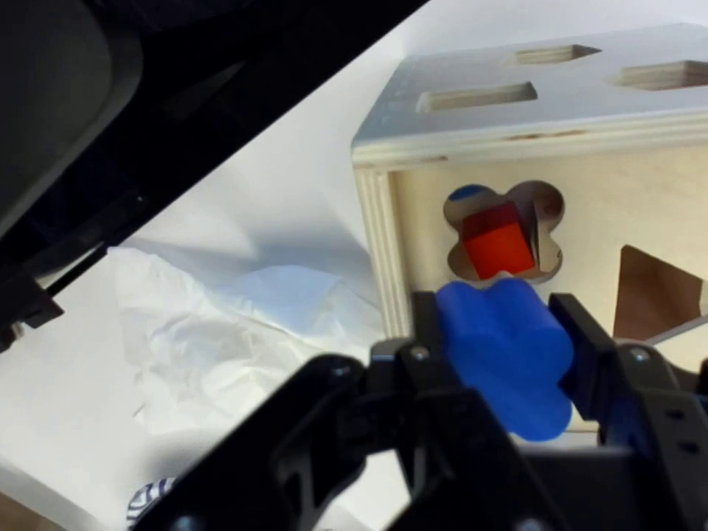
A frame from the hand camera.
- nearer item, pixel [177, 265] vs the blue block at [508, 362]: The blue block at [508, 362].
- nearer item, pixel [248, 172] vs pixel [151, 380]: Pixel [248, 172].
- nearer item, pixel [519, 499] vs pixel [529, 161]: Pixel [519, 499].
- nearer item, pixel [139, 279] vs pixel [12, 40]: Pixel [12, 40].
